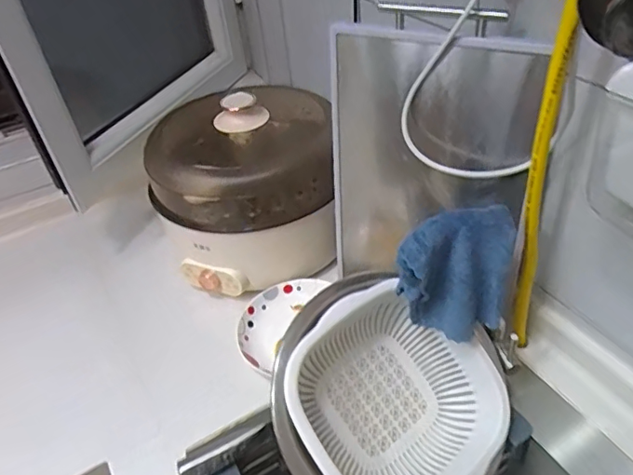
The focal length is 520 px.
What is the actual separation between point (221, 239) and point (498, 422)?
0.53 meters

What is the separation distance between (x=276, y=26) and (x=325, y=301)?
2.293 ft

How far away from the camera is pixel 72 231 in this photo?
106.8 centimetres

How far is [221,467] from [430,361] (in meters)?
0.29

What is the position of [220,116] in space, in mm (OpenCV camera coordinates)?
(-150, -189, 819)

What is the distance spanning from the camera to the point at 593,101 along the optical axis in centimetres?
53.5

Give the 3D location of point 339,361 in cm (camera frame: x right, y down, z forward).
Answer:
(3.0, 16.0, 66.8)

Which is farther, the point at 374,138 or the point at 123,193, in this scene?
the point at 123,193

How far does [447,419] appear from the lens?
668 mm

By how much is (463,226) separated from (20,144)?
0.95 m

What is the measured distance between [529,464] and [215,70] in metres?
0.95

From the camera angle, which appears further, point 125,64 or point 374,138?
point 125,64

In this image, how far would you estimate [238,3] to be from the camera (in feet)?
3.67

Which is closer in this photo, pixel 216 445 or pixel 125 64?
pixel 216 445

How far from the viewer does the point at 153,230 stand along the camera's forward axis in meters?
1.02

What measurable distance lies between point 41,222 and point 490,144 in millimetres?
878

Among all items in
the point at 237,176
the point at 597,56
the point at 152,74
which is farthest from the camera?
the point at 152,74

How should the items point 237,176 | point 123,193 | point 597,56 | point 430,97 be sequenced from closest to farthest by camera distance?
point 597,56
point 430,97
point 237,176
point 123,193

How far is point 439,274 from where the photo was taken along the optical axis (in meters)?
0.58

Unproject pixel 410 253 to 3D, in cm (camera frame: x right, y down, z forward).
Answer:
(10.2, 1.8, 55.3)

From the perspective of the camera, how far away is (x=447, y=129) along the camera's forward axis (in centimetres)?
62.2

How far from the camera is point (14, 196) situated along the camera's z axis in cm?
105.3

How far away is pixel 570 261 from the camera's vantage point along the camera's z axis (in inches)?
25.82
